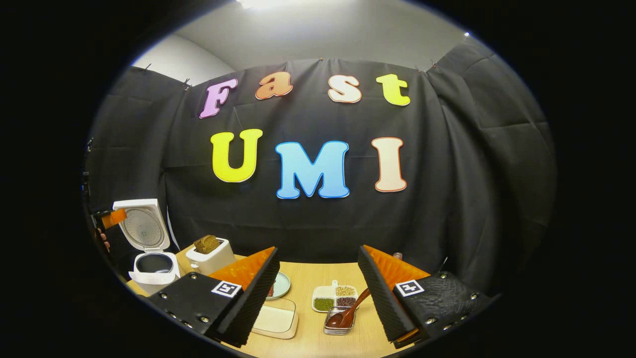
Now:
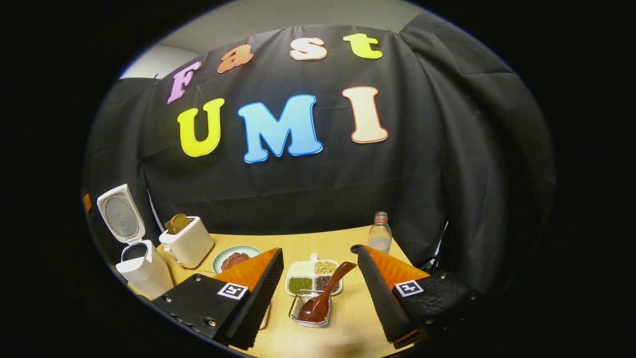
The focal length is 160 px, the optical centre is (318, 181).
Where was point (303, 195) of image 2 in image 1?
[326, 231]
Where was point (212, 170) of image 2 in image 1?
[241, 197]
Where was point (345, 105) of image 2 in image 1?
[373, 155]
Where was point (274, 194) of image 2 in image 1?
[300, 228]
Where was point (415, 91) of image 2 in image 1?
[434, 142]
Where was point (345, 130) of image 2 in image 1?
[370, 178]
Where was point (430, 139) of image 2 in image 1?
[441, 188]
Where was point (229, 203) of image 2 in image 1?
[255, 230]
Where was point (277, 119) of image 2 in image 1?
[312, 162]
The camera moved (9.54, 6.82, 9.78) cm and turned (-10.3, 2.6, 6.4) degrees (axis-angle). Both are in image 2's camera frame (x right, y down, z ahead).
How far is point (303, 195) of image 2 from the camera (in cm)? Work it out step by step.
In image 1: (326, 231)
Lens distortion: too large to triangulate
Depth by eye ≈ 70.3 cm
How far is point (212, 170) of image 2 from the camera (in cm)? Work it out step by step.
In image 1: (241, 197)
Lens distortion: too large to triangulate
Depth by eye ≈ 65.1 cm
